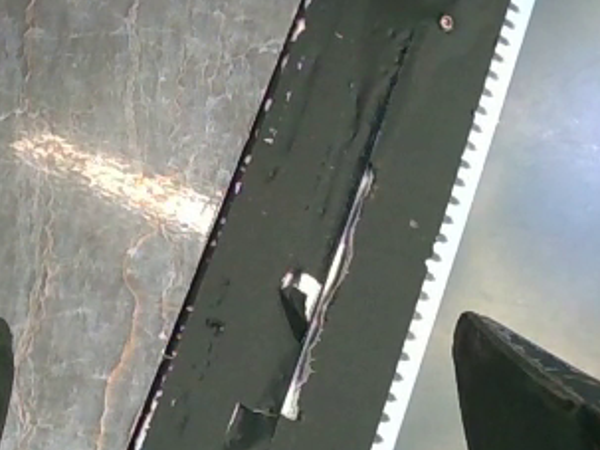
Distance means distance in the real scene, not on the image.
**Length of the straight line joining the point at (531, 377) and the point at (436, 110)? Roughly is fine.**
0.32 m

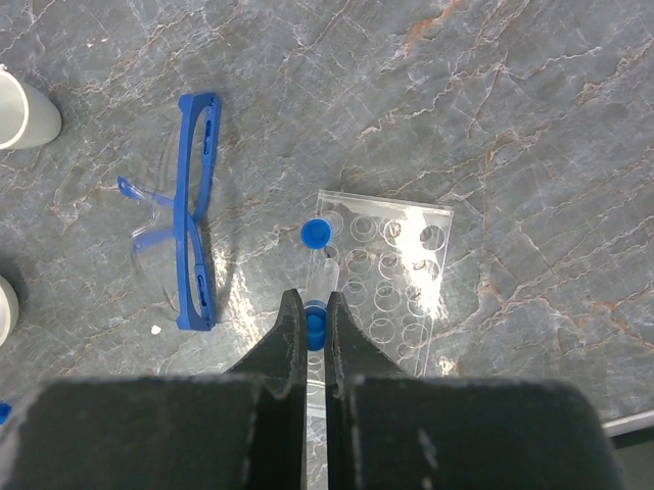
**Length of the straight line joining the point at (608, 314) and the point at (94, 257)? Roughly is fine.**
0.34 m

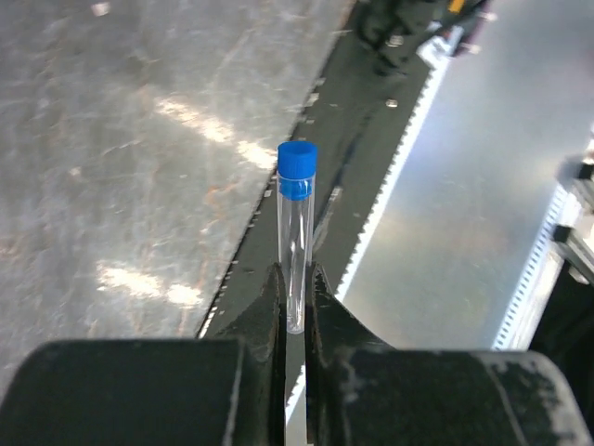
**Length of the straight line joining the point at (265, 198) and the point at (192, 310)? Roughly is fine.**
0.11 m

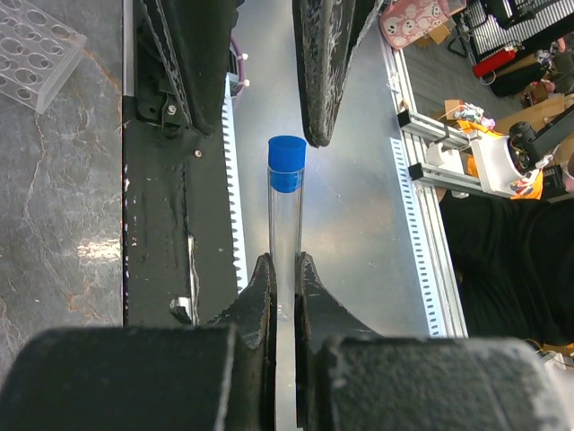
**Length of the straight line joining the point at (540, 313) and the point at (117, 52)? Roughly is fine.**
1.05 m

